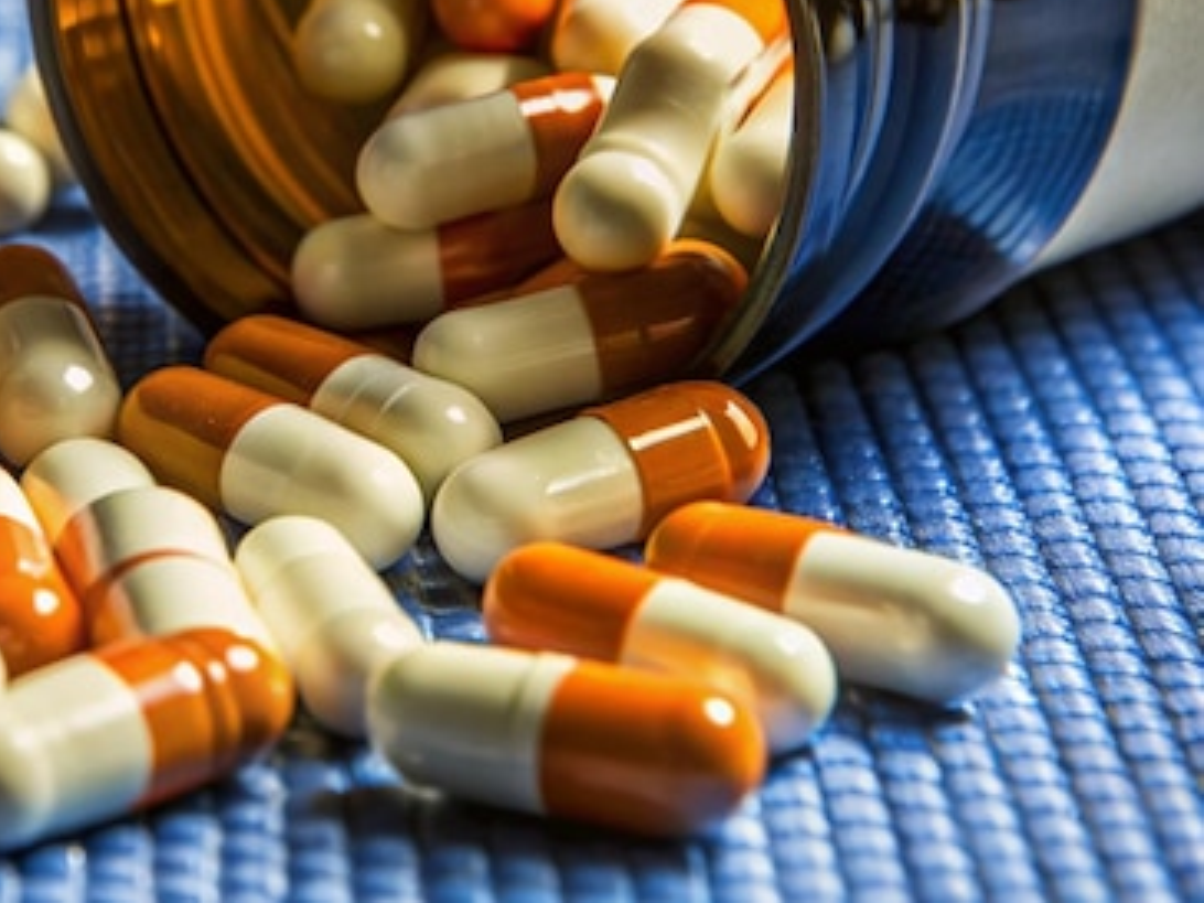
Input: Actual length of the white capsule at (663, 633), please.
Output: about 1.8 cm
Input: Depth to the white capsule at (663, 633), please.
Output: about 23.1 cm
